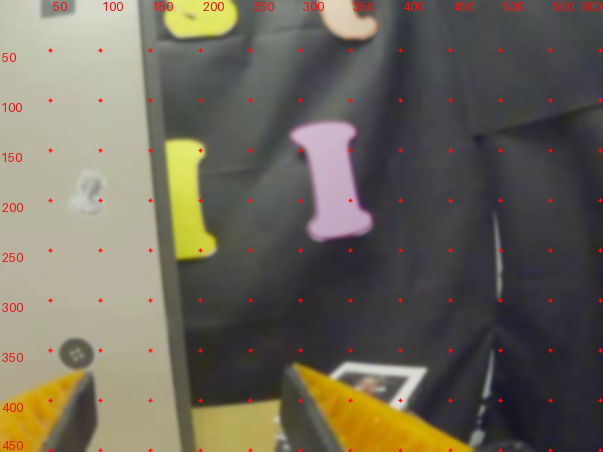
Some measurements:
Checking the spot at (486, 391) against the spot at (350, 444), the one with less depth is the spot at (350, 444).
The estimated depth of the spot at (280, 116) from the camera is 928 millimeters.
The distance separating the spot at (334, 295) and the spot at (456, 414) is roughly 533 millimeters.
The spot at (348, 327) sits 936 millimeters from the camera.
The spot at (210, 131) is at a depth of 895 millimeters.
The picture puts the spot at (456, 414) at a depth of 986 millimeters.
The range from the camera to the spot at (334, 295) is 926 millimeters.
